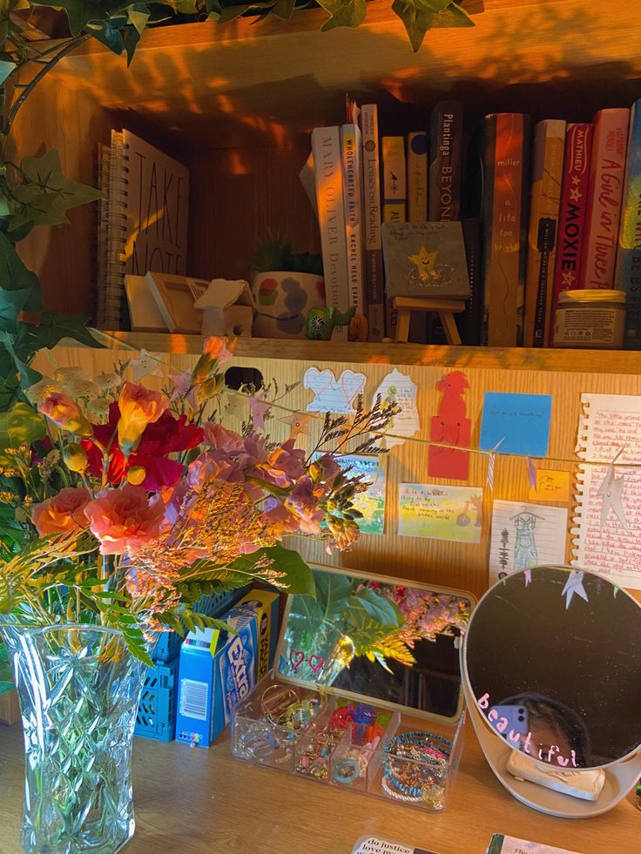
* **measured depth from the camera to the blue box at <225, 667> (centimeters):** 90.7
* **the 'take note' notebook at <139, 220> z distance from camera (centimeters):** 101.1
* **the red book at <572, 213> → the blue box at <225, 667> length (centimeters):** 53.8
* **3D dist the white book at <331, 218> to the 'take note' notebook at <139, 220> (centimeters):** 21.9
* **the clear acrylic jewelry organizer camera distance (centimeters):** 92.8
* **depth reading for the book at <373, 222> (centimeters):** 93.3
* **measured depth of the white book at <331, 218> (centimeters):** 93.0
